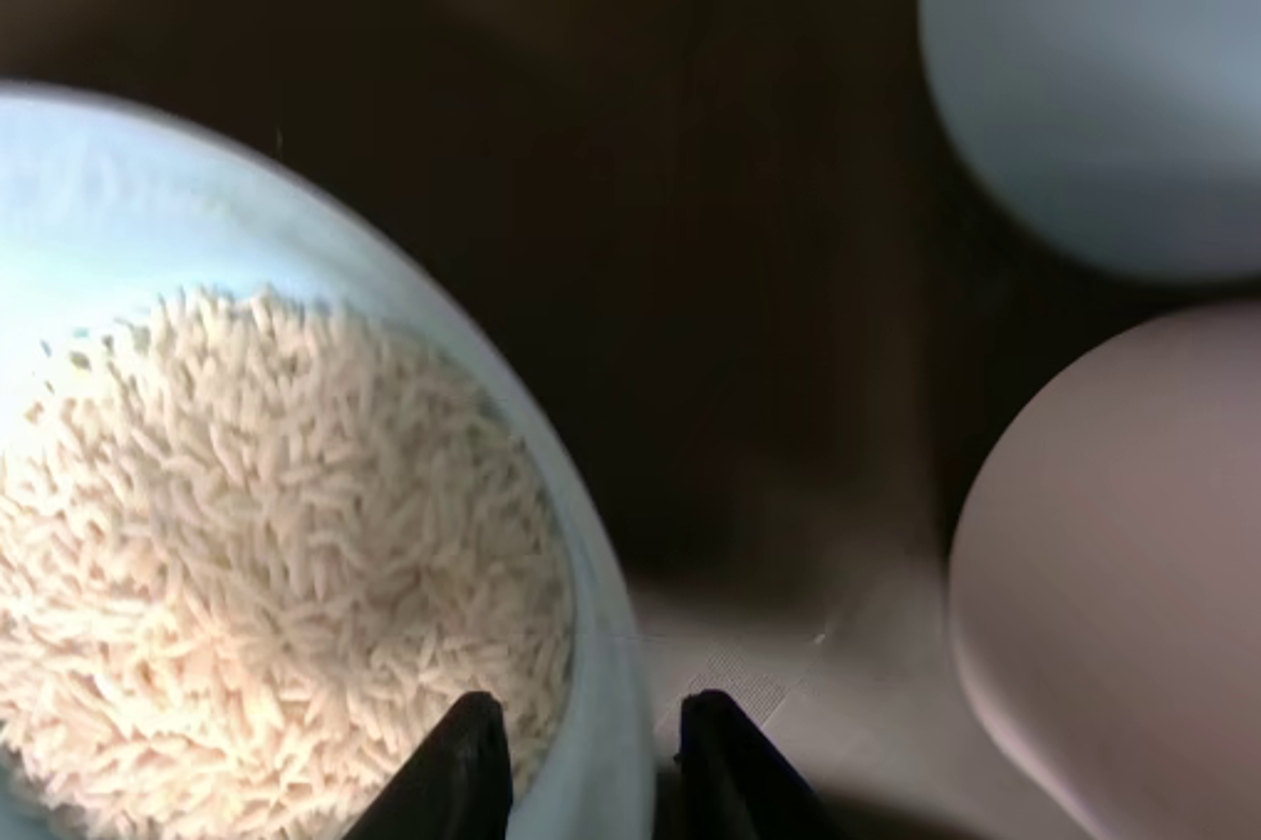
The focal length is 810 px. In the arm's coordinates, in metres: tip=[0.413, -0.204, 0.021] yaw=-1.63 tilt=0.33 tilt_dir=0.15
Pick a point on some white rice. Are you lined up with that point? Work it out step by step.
White rice: pixel (271, 533)
Going straight down, the gripper lands at: (594, 674)
Error right in the picture ≈ -0.045 m
Error up in the picture ≈ 0.019 m
Picture right, in the arm's axes = (cos(yaw), sin(yaw)) = (cos(-1.63), sin(-1.63)) = (-0.059, -0.998)
Picture up, in the arm's axes = (-sin(yaw), cos(yaw)) = (0.998, -0.059)
Move = error right × picture right + error up × picture up = -0.045 × (-0.059, -0.998) + 0.019 × (0.998, -0.059) = (0.022, 0.044) m
Goal = tip + move = (0.413, -0.204) + (0.022, 0.044) = (0.435, -0.160) m
Distance to move = √(0.022² + 0.044²) = 0.049 m
Lined up (within 0.02 m)? 0.049 ≥ 0.02, so no
